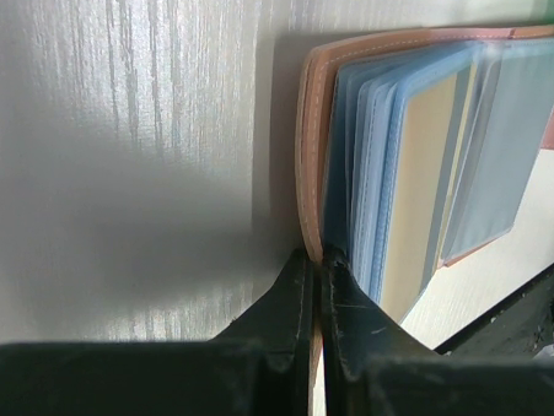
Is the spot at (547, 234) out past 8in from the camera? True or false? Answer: true
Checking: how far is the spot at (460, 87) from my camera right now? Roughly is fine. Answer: roughly 15cm
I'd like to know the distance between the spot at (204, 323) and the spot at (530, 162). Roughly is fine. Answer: roughly 17cm
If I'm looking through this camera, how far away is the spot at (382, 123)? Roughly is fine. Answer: roughly 12cm
